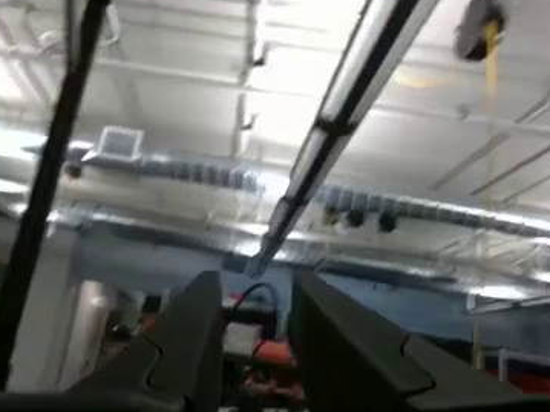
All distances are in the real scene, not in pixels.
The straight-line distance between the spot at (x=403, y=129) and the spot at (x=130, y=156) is 6.4 feet.
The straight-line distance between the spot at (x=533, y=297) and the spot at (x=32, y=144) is 15.6 feet.
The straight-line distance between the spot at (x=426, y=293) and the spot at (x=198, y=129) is 10.0 feet.
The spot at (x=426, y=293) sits 17.3 feet from the camera.
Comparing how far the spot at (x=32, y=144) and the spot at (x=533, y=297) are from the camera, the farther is the spot at (x=533, y=297).
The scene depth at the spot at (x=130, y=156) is 11.9 feet.
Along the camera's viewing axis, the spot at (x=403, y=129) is 11.1 feet out.
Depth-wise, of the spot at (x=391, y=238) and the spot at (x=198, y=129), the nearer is the spot at (x=198, y=129).
